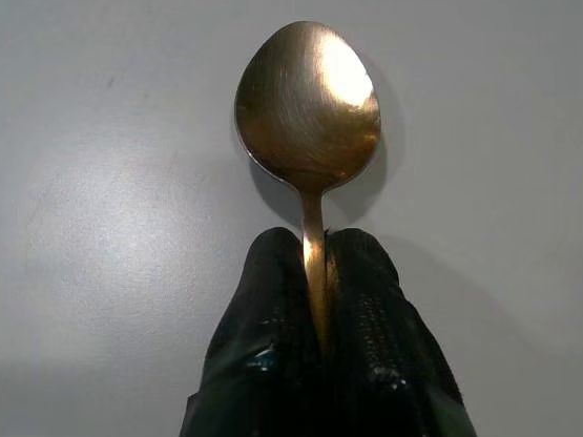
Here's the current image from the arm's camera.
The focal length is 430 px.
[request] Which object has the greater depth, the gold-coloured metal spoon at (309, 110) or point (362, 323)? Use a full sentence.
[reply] Of the gold-coloured metal spoon at (309, 110) and point (362, 323), the one with the larger depth is the gold-coloured metal spoon at (309, 110).
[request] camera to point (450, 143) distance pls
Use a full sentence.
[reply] In this image, the depth of point (450, 143) is roughly 12.5 centimetres.
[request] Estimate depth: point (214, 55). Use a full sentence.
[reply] Looking through the camera, point (214, 55) is about 12.8 centimetres away.
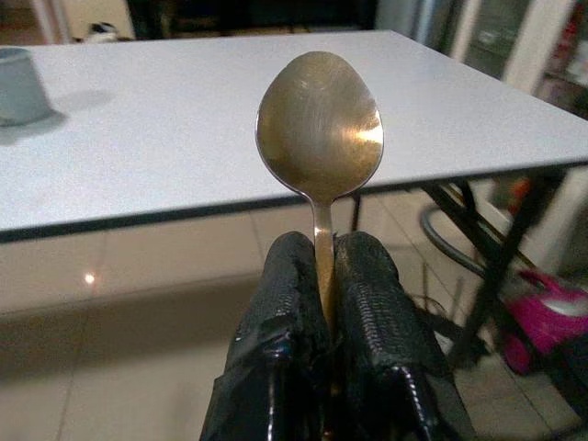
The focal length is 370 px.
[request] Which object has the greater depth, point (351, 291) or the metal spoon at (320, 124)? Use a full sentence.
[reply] Of point (351, 291) and the metal spoon at (320, 124), the one with the larger depth is the metal spoon at (320, 124).
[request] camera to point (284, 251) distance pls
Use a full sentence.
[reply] In this image, the depth of point (284, 251) is roughly 8.7 centimetres.
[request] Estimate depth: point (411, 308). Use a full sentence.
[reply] Looking through the camera, point (411, 308) is about 6.7 centimetres away.
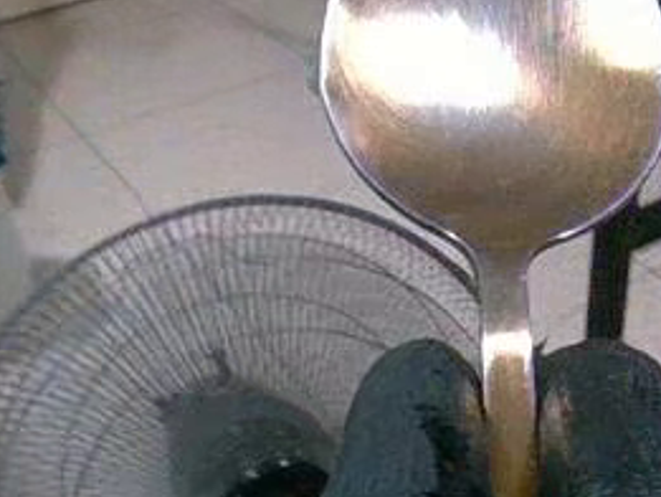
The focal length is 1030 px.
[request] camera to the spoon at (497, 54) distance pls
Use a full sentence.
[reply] In this image, the depth of the spoon at (497, 54) is roughly 11.8 centimetres.
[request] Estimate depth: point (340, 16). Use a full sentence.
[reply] Looking through the camera, point (340, 16) is about 12.1 centimetres away.
